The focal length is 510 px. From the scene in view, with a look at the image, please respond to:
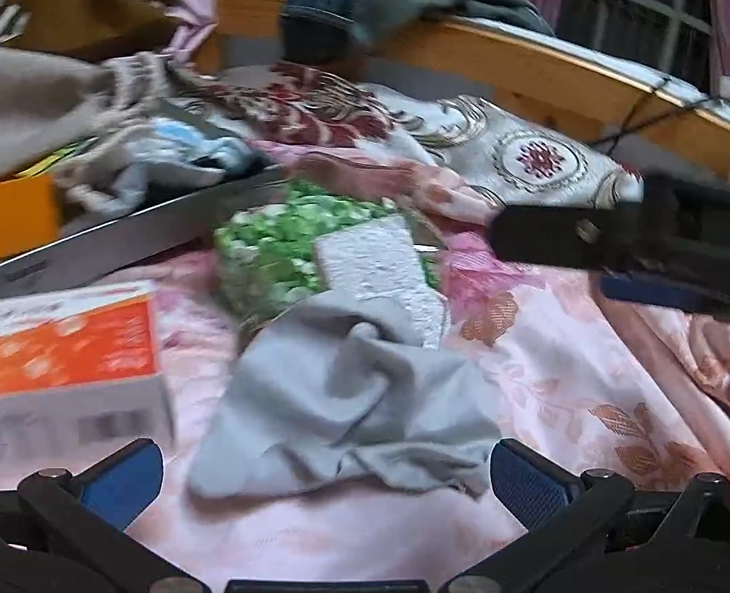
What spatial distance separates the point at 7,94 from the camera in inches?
8.88

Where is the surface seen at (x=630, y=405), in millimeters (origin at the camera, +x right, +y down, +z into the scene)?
(143, 56, 241)

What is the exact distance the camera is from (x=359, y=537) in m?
0.176

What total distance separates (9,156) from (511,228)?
0.250 meters

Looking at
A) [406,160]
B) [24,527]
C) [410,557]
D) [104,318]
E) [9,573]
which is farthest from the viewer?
[406,160]

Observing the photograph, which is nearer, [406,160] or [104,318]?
[104,318]

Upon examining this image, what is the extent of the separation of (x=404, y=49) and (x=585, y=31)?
253.3cm

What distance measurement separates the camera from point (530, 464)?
115mm

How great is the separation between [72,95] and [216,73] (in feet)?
1.227

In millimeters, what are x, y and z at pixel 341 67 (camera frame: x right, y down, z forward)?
(-21, -241, 497)

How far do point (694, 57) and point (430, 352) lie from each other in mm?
3006

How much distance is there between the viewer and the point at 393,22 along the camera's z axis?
444 mm

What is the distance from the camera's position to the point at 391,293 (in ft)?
0.779

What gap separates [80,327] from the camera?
0.629 ft

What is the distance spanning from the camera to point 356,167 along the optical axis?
0.354 m

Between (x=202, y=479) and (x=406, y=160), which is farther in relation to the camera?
(x=406, y=160)

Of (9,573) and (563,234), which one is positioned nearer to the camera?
(9,573)

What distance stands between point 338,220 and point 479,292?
0.320 ft

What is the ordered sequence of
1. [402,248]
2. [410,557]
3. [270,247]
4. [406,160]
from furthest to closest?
[406,160], [270,247], [402,248], [410,557]

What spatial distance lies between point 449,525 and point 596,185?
33.1cm

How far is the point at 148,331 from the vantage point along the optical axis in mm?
196

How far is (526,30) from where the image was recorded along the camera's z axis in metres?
0.520

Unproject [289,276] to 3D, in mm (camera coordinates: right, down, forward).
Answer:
(-40, -10, 266)
